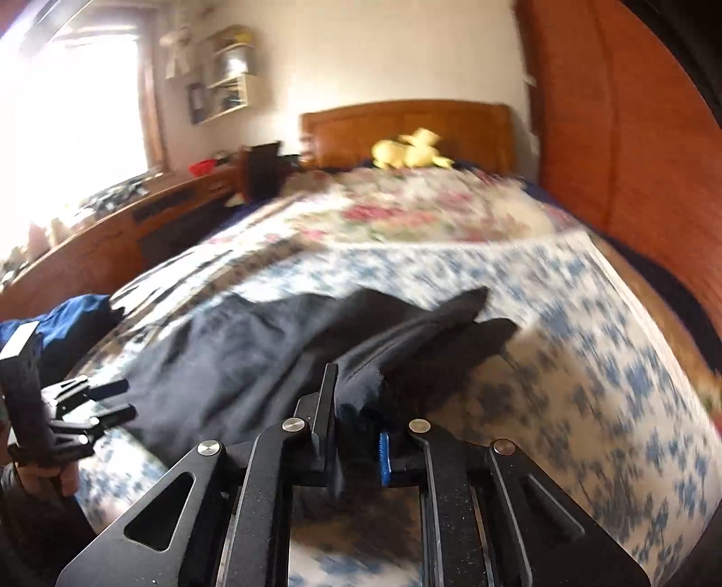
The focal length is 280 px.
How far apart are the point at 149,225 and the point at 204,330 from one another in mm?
1165

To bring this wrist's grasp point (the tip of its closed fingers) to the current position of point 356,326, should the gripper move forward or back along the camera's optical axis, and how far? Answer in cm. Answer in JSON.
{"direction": "forward", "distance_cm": 21.3}

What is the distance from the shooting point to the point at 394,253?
639mm

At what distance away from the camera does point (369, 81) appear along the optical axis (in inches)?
56.72

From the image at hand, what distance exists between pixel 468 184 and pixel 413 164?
0.363m

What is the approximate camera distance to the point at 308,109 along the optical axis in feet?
5.395

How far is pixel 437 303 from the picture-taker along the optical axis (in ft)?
1.480

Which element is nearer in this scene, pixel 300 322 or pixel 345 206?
pixel 300 322

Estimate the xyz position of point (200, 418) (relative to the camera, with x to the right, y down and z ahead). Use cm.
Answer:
(-16.3, 12.8, 24.6)

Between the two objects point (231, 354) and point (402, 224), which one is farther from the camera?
point (402, 224)

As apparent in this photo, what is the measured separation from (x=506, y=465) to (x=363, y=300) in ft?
1.058

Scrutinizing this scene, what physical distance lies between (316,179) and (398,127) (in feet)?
2.102

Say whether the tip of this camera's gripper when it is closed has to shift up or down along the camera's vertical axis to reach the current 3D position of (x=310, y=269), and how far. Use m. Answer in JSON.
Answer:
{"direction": "up", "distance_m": 0.103}

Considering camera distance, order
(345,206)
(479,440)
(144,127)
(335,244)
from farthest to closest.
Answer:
(144,127) > (345,206) > (335,244) > (479,440)

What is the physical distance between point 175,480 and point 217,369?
0.296 meters

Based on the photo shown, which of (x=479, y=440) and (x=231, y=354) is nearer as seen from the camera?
(x=479, y=440)

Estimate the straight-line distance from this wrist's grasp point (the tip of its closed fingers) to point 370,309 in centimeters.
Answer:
23.8

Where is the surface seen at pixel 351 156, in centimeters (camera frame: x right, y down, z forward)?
(-0.4, -94.1, 165.7)

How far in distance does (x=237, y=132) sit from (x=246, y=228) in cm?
146.8

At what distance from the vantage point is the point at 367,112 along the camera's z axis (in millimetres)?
1525

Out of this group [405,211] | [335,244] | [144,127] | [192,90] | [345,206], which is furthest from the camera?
[192,90]

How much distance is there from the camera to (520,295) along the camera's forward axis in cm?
42.3

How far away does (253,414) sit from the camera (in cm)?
24.7

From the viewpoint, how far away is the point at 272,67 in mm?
1470

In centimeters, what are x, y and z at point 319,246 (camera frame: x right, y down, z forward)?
(-8.6, -14.0, 72.0)

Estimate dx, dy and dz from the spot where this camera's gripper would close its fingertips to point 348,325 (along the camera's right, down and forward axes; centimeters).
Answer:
(-0.6, -0.4, 21.6)

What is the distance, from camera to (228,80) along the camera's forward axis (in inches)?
55.29
